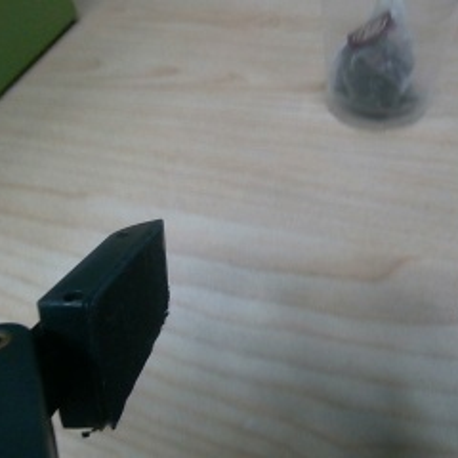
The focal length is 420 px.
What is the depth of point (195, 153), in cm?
18.9
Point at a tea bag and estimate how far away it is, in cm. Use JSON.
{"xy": [374, 90], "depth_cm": 17.8}
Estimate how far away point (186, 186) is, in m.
0.177
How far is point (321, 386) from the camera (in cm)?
12.5
